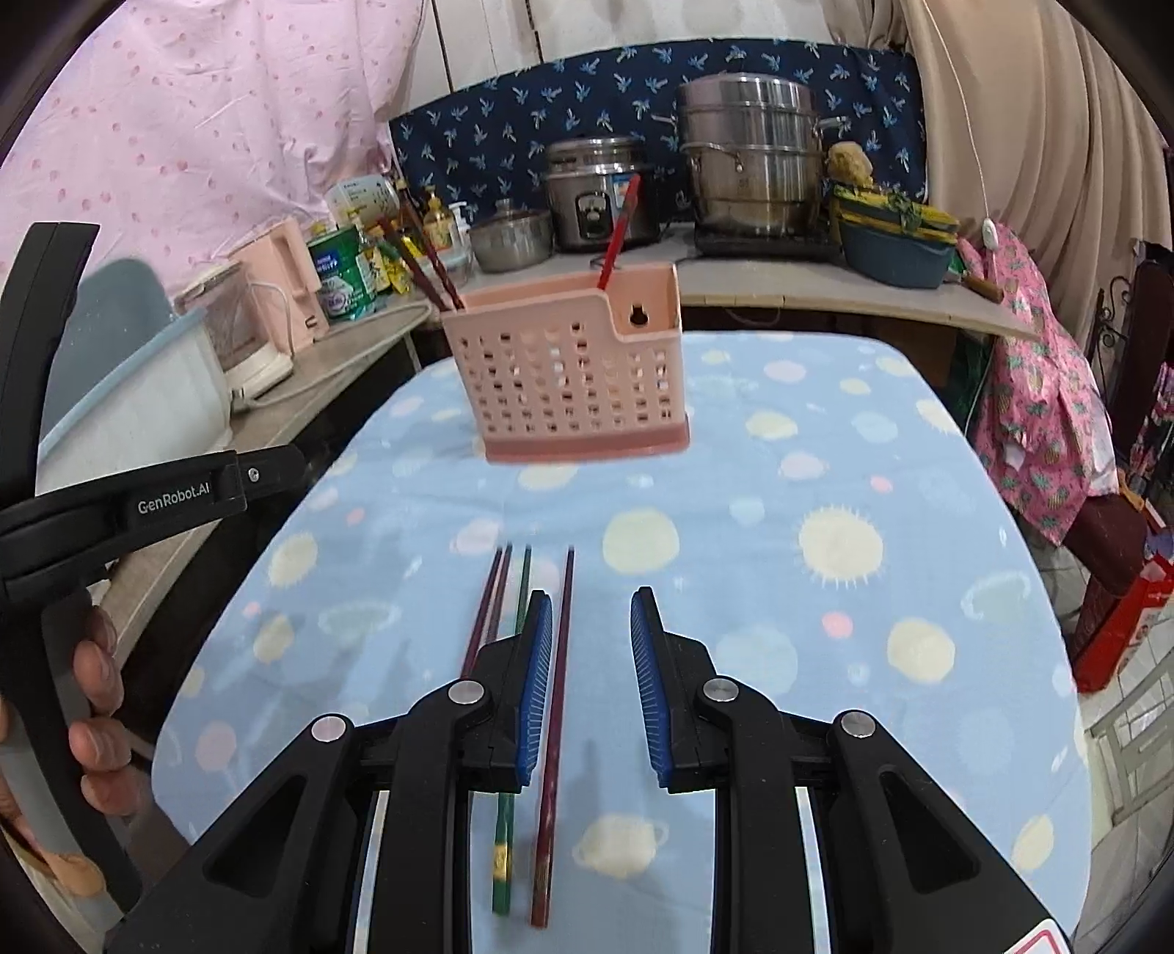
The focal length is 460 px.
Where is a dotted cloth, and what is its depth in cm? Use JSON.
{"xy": [829, 534], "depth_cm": 28.1}
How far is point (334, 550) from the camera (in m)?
0.357
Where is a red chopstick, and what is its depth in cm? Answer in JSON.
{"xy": [544, 856], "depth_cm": 16.5}
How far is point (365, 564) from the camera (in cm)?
33.8
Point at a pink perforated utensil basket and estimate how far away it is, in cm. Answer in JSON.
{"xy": [572, 369], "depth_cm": 33.8}
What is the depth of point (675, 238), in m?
0.915
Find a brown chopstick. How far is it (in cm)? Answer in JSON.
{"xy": [478, 624], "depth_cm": 27.8}
